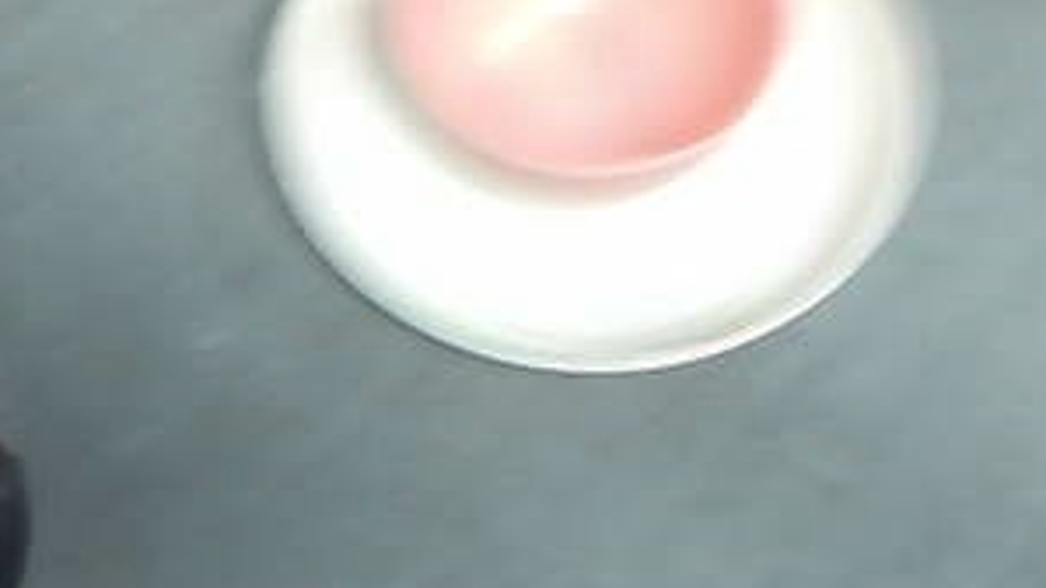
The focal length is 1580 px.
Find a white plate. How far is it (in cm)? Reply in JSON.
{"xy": [519, 271], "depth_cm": 48.0}
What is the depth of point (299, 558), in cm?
43.4
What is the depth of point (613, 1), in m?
0.534
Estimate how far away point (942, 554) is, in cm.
45.1
